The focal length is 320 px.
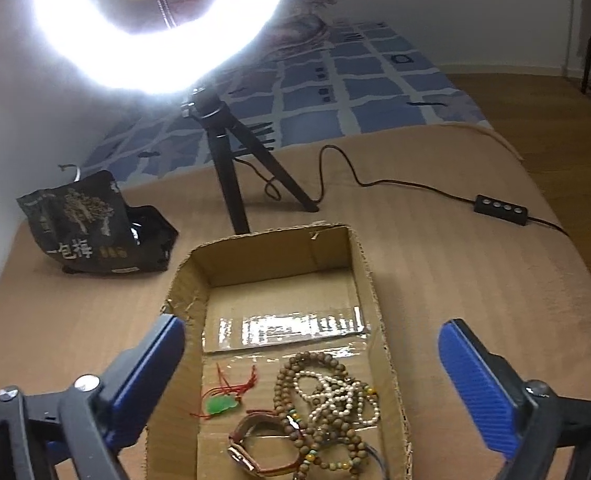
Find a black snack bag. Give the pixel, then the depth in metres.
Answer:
(97, 228), 0.354 metres

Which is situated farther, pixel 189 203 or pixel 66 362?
pixel 189 203

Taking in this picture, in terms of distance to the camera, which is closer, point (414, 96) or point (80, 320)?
point (80, 320)

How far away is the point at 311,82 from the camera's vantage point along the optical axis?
2.415 feet

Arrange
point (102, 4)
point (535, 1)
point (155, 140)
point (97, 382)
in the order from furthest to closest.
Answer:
point (535, 1)
point (155, 140)
point (102, 4)
point (97, 382)

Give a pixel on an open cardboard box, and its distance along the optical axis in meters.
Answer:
[189, 281], 0.305 meters

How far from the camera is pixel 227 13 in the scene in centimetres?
19.2

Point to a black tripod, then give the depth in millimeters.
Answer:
(228, 155), 304 millimeters

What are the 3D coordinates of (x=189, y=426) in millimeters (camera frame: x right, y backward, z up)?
(-91, -231, -159)

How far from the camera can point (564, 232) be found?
28.8 cm

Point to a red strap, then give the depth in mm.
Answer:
[254, 448], 221 mm

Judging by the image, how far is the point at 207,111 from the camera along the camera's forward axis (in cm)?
28.2

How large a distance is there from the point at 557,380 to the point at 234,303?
32.4 centimetres

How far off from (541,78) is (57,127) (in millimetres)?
2194

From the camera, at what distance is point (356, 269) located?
29.2 cm

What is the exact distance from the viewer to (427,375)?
237mm

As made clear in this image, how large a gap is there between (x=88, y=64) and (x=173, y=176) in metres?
0.319

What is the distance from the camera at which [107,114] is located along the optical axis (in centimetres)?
88.8

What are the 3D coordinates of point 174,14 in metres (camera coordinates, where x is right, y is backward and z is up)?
(-0.103, -0.204, 0.184)

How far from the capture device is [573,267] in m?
0.254

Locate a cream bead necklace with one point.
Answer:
(338,396)

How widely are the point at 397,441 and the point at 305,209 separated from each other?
0.295 meters
